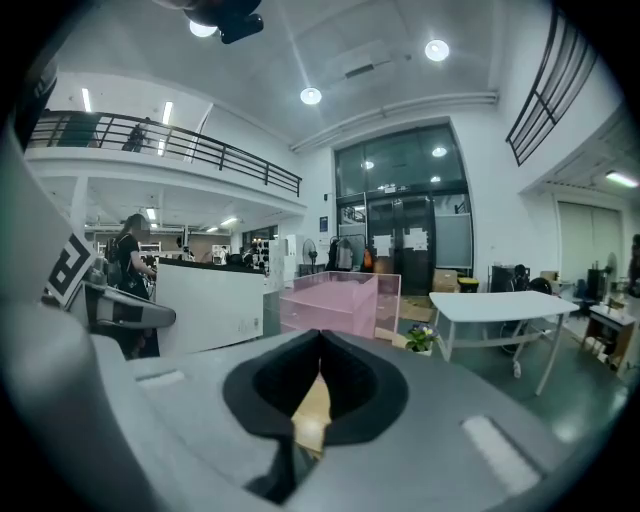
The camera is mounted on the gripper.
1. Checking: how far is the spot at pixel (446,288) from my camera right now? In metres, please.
Approximately 2.43 m
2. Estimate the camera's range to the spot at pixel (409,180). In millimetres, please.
Approximately 3146 mm
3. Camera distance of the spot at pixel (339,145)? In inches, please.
Approximately 155 in
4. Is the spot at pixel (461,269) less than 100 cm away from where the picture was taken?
No
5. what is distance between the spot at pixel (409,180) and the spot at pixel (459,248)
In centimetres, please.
Approximately 196 cm
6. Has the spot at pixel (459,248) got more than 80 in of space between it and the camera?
Yes
